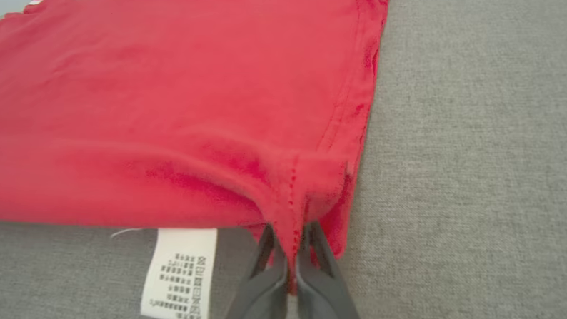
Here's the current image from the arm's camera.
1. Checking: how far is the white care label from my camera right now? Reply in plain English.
120 mm or so.
